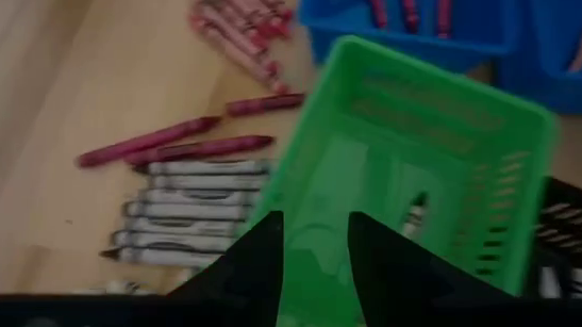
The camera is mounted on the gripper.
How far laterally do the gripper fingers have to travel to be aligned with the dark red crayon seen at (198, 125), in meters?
My estimate is 0.067 meters left.
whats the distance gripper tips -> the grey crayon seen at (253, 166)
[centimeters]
Distance is 10.5 centimeters.
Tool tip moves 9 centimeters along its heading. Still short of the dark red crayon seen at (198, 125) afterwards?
Yes
